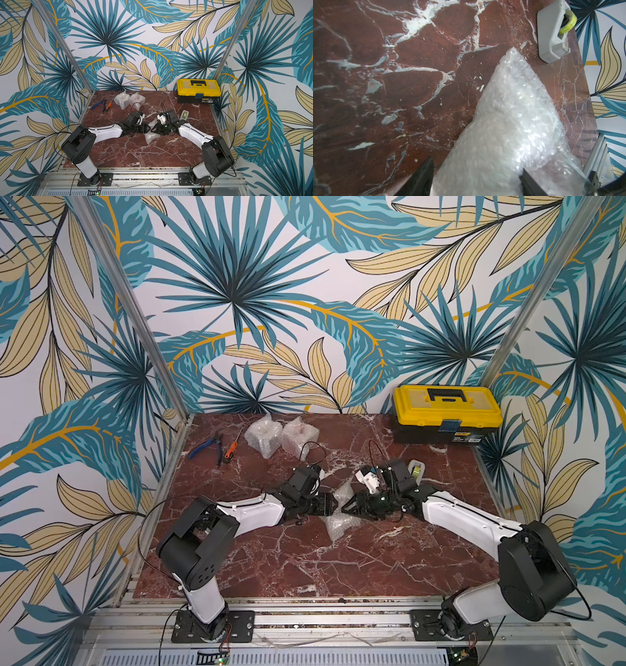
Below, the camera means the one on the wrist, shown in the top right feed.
Question: Is pixel (517, 26) or is pixel (598, 17) the farther one from the camera?
[1] pixel (517, 26)
[2] pixel (598, 17)
Answer: [2] pixel (598, 17)

Question: Give me the depth of the grey tape dispenser at pixel (553, 34).
[1] 80.2 inches
[2] 19.1 inches
[3] 9.3 inches
[4] 39.1 inches
Answer: [3] 9.3 inches

Question: Order pixel (572, 8) and pixel (512, 164) by distance to the camera: which is closest?
[1] pixel (572, 8)
[2] pixel (512, 164)
Answer: [2] pixel (512, 164)

Question: Pixel (361, 148) closer than pixel (503, 28)?
[1] Yes
[2] No
Answer: [1] Yes

Question: How far apart are pixel (512, 164) and the grey tape dispenser at pixel (553, 34) in real space, point to point?
[1] 20.8 inches
[2] 11.3 inches
[3] 38.2 inches
[4] 70.2 inches
Answer: [2] 11.3 inches

Question: How far back from the lens is pixel (581, 71)?
[1] 9.8 inches
[2] 15.9 inches
Answer: [2] 15.9 inches

